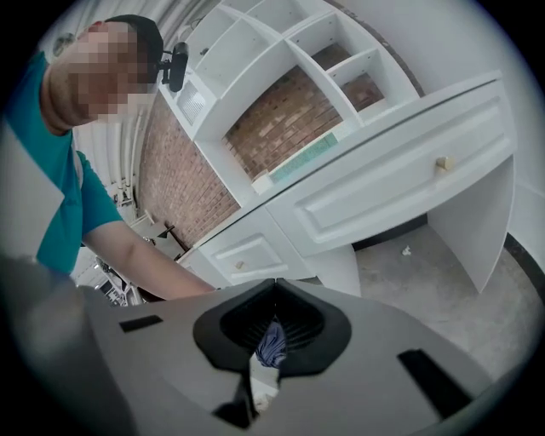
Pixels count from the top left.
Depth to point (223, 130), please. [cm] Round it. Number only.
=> 74
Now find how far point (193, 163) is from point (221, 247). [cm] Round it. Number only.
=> 117
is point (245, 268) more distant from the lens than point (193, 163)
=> no
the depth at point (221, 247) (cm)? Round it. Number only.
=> 38
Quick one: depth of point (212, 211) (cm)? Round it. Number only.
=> 134
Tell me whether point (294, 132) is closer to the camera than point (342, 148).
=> no
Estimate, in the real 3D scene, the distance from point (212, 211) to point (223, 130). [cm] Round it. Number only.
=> 86
